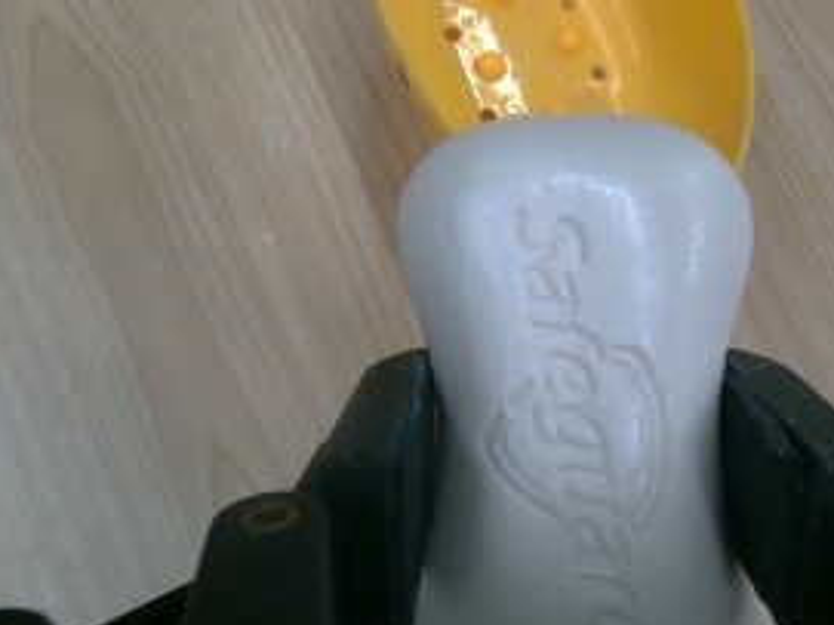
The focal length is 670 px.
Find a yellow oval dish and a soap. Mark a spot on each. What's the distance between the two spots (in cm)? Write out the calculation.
Yellow oval dish: pixel (500, 56), depth ≈ 16.1 cm
Soap: pixel (577, 217), depth ≈ 8.2 cm
Gap across the image ≈ 5.8 cm
Depth gap = 16.1 - 8.2 = 7.9 cm
Distance = sqrt(gap across the image^2 + depth gap^2) = sqrt(5.8^2 + 7.9^2) = 9.8 cm
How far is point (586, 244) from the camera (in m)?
0.082
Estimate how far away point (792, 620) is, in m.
0.075
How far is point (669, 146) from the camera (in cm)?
8.5
